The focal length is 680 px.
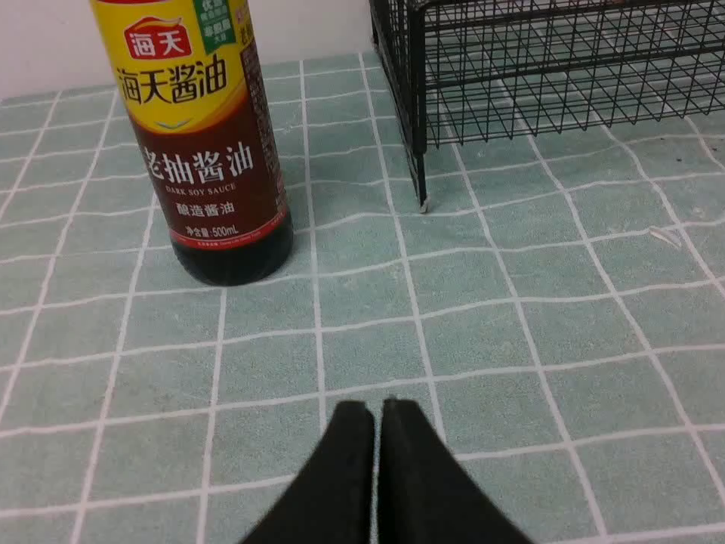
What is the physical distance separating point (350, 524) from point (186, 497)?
0.193 m

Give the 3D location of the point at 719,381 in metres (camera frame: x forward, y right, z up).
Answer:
(0.271, 0.141, -0.044)

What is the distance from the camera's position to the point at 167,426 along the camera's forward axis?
27.6 centimetres

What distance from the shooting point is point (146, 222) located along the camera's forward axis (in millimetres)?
387

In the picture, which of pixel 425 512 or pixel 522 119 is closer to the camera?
pixel 425 512

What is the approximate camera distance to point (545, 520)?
233 millimetres

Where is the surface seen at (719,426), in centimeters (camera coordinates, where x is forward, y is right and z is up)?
(25.6, 13.3, -5.8)

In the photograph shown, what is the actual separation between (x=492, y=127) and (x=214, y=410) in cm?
26.1

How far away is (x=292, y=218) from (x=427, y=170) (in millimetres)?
88

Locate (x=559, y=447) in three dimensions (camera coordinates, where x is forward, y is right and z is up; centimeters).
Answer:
(25.4, 7.3, -6.5)

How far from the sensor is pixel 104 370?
303mm

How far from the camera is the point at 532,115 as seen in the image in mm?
446

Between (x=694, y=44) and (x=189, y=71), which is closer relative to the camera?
(x=189, y=71)

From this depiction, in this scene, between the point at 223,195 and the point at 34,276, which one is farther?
the point at 34,276

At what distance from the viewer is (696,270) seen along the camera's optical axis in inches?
12.65

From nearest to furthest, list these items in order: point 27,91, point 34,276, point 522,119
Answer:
point 34,276
point 522,119
point 27,91

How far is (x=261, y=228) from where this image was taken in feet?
1.047

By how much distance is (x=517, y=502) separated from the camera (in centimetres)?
23.8

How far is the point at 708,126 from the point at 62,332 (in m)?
0.382

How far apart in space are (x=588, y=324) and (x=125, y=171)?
11.60 inches

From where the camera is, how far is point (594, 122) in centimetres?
43.1

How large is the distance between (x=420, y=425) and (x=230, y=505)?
6.54 inches

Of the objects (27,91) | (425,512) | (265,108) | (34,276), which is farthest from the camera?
(27,91)
